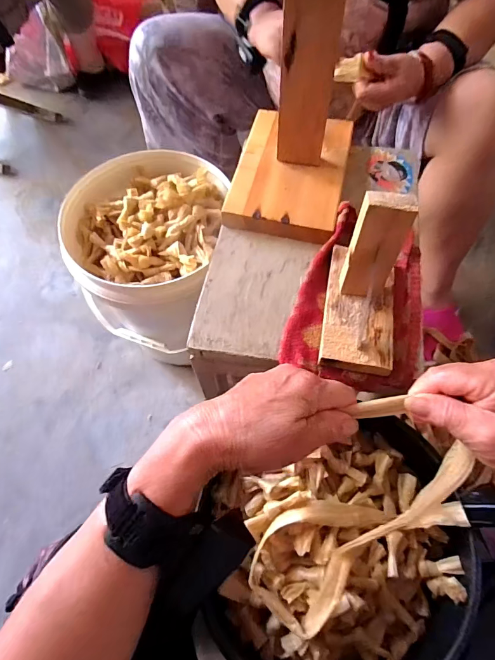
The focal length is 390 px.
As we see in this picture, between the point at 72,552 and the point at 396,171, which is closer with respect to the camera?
the point at 72,552

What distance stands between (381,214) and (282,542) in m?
0.355

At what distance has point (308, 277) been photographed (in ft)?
1.453

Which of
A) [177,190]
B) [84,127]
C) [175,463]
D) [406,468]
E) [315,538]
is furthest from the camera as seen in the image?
[84,127]

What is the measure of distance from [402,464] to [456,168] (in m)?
0.489

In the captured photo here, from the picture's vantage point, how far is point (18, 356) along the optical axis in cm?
94.0

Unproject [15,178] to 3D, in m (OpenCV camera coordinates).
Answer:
(-0.708, -0.464, 1.200)

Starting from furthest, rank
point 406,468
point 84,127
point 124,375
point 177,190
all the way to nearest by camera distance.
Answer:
point 84,127 > point 124,375 > point 177,190 > point 406,468

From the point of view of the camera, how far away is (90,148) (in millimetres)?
1312

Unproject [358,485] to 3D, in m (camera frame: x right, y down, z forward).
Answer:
(0.132, 0.185, 0.461)

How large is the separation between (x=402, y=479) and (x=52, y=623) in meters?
0.399

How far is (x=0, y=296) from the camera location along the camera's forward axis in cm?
101.9

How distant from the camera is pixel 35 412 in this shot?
34.62 inches

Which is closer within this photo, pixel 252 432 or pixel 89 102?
pixel 252 432

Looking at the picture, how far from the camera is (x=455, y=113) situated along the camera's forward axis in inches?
23.35

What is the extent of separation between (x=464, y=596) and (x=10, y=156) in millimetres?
1528

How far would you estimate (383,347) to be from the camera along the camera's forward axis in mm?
391

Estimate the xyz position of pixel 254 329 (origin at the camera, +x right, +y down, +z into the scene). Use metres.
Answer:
(0.008, -0.001, 0.427)

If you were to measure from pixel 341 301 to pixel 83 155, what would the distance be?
121.6cm

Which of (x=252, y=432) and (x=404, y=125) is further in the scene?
(x=404, y=125)

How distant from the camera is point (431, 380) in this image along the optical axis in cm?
27.2

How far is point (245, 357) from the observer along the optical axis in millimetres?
418

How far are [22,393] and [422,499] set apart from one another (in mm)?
872
